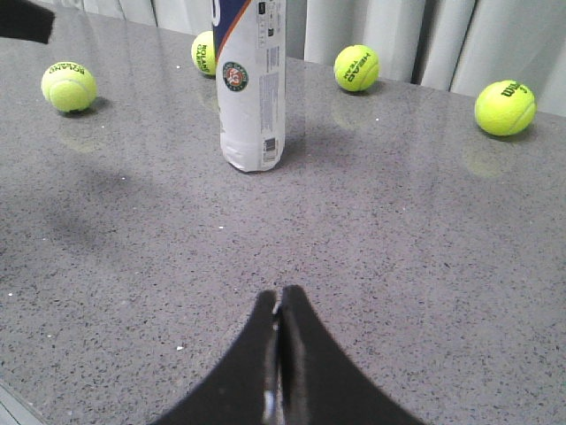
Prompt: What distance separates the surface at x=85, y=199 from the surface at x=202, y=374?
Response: 0.253 meters

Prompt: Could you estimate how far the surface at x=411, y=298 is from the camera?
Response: 0.360 meters

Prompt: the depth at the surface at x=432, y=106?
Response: 0.622 meters

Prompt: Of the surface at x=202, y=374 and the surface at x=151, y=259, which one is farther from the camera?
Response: the surface at x=151, y=259

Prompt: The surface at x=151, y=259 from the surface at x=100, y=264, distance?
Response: 0.045 meters

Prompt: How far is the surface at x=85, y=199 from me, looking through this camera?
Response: 0.469 meters

